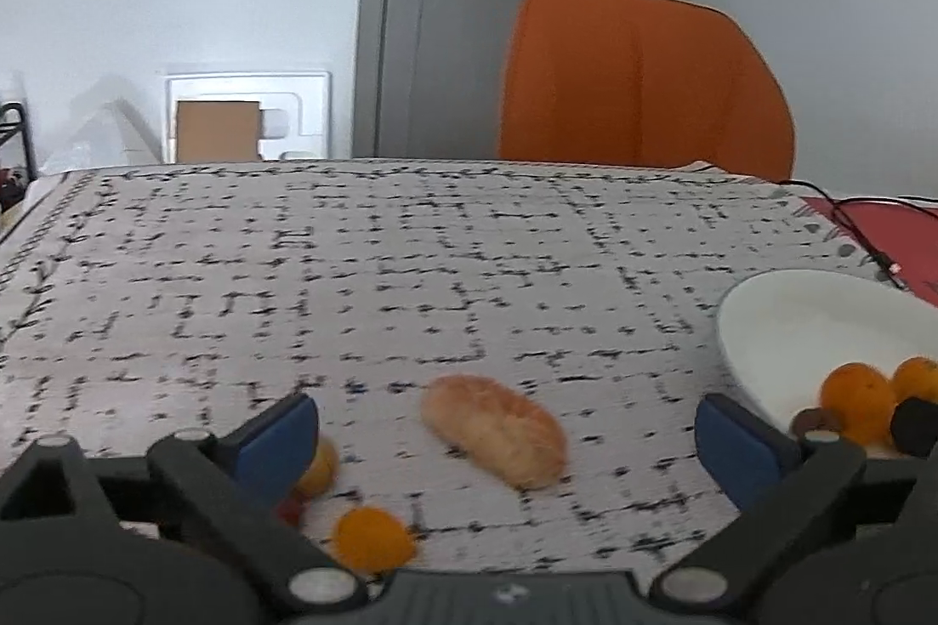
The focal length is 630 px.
<question>If this photo were printed on thin paper and viewed from the printed side, on which side would the plate near (x=815, y=329) be: right or left?</question>
<answer>Right.</answer>
<question>Would the plate near (x=815, y=329) be right of centre in a horizontally flipped copy of this image?</question>
<answer>No.</answer>
